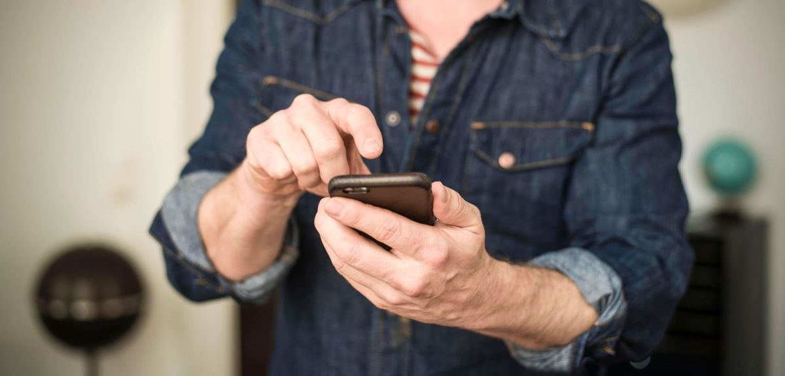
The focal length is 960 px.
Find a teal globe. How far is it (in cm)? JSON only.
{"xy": [729, 167], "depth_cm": 195.7}
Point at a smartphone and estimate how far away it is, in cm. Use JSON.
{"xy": [389, 192], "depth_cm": 70.2}
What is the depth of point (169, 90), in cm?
200.8
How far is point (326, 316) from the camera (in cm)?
108.1
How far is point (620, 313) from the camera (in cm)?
92.3
